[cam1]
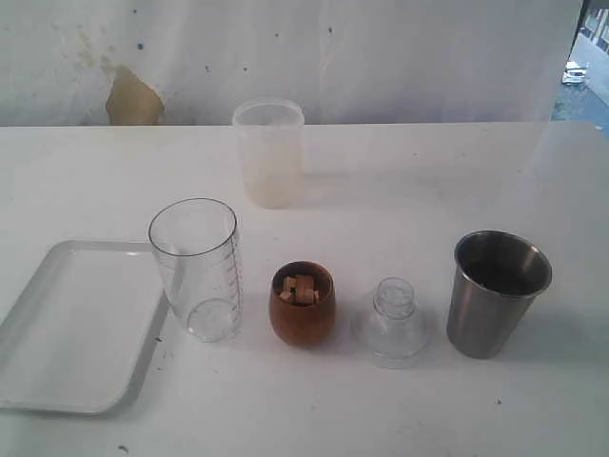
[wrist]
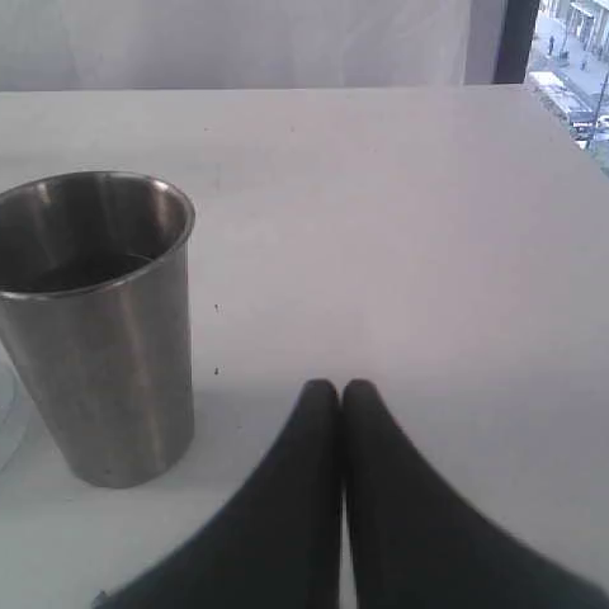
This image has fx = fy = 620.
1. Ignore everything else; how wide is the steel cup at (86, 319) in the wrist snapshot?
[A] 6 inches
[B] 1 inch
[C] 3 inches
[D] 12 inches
C
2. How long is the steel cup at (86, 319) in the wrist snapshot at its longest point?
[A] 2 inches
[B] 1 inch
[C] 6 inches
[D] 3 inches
C
